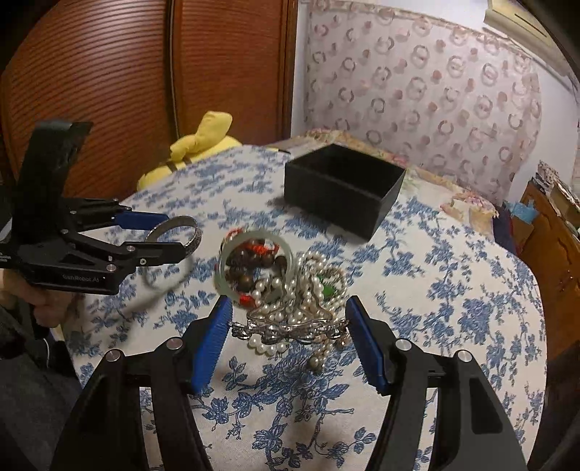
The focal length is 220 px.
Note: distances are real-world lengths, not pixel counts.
Straight-line distance, pixel (171,284) to pixel (254,234): 97 mm.
Straight-line distance, pixel (370,190) to pixel (131,156): 851 mm.
Straight-line distance, pixel (207,184) to pixel (156,320): 239 mm.
The front-to-back separation from pixel (207,184) back to pixel (131,156) is 321 mm.
The scene depth at pixel (231,341) is 161 mm.
The distance from the camera to pixel (156,320) is 166 mm.
